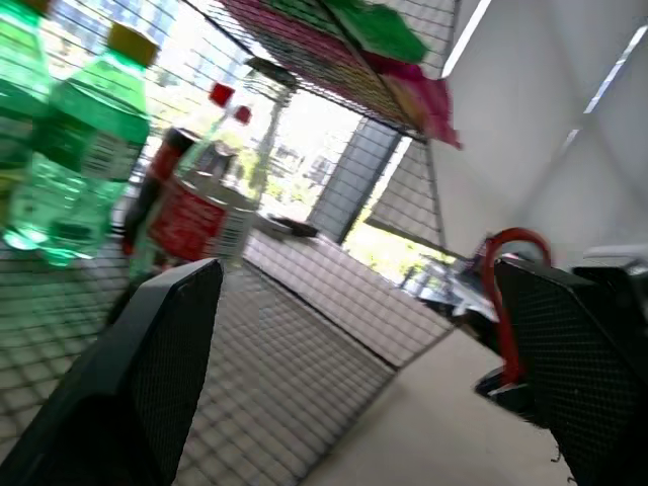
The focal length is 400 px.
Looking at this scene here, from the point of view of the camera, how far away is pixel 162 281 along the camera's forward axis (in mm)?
76

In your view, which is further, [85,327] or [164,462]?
[85,327]

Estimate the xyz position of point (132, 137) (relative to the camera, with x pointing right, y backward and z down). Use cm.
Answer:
(-12.0, -24.8, -6.7)

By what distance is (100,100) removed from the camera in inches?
9.19

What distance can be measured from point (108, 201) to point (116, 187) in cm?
1.1

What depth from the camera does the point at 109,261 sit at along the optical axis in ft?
1.01

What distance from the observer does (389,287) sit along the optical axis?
68.0cm

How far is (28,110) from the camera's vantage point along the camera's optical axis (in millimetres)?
202

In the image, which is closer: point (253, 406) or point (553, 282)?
point (553, 282)

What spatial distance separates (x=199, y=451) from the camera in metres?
0.19

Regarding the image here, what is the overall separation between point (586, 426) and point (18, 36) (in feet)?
0.88

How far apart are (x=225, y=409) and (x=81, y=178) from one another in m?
0.16

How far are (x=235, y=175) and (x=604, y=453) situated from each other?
0.20 m

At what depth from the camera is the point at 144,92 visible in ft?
0.83

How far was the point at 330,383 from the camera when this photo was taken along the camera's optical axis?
0.30 m

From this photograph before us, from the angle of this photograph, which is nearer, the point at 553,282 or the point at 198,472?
the point at 553,282

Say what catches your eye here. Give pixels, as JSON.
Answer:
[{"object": "glass bottle", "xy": [197, 208]}]

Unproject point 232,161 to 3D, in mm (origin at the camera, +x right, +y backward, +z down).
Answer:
(-52, -227, -47)
